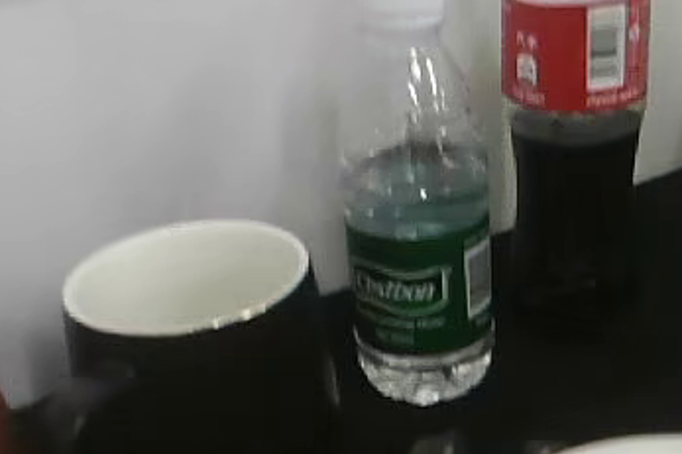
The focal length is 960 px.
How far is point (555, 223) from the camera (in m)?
0.361
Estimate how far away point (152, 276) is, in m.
0.300
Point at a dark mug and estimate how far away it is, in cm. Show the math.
Pixel: (240, 321)
Edge pixels: (101, 390), (332, 378)
Apparent size = sqrt((332 - 101)**2 + (390 - 378)**2) = 231 px
Real size ~ 6.7 cm
Depth = focal length * real size / apparent size = 960 * 6.7 / 231 = 27.8 cm
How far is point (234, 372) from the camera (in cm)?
26.3
